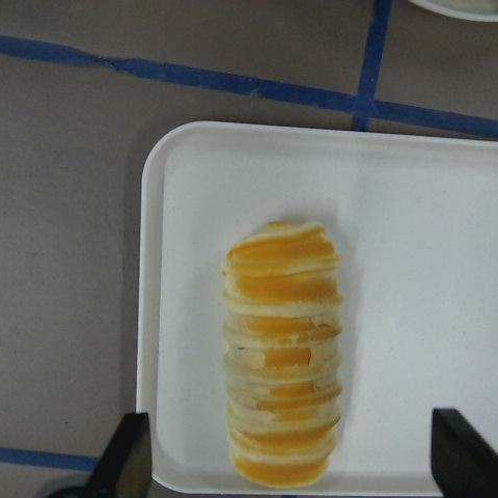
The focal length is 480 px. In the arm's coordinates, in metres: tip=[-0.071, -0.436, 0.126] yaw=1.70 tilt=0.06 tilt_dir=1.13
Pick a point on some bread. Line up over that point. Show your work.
Bread: pixel (283, 298)
Going straight down, the gripper lands at: (267, 340)
Offset right in the image ≈ 0.009 m
Offset up in the image ≈ 0.021 m
Image right, in the arm's axes = (cos(yaw), sin(yaw)) = (cos(1.70), sin(1.70)) = (-0.129, 0.992)
Image up, in the arm's axes = (-sin(yaw), cos(yaw)) = (-0.992, -0.129)
Move = offset right × image right + offset up × image up = 0.009 × (-0.129, 0.992) + 0.021 × (-0.992, -0.129) = (-0.022, 0.006) m
New position = tip + move = (-0.071, -0.436) + (-0.022, 0.006) = (-0.093, -0.430) m
Distance to move = √((-0.022)² + 0.006²) = 0.023 m
Already lined up (within 0.02 m)? 0.023 ≥ 0.02, so no
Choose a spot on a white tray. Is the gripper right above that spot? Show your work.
White tray: pixel (455, 233)
Going straight down, the gripper lands at: (267, 340)
Offset right in the image ≈ 0.117 m
Offset up in the image ≈ 0.049 m
Image right, in the arm's axes = (cos(yaw), sin(yaw)) = (cos(1.70), sin(1.70)) = (-0.129, 0.992)
Image up, in the arm's axes = (-sin(yaw), cos(yaw)) = (-0.992, -0.129)
Move = offset right × image right + offset up × image up = 0.117 × (-0.129, 0.992) + 0.049 × (-0.992, -0.129) = (-0.064, 0.110) m
New position = tip + move = (-0.071, -0.436) + (-0.064, 0.110) = (-0.135, -0.326) m
Distance to move = √((-0.064)² + 0.110²) = 0.127 m
Lined up (within 0.02 m)? 0.127 ≥ 0.02, so no
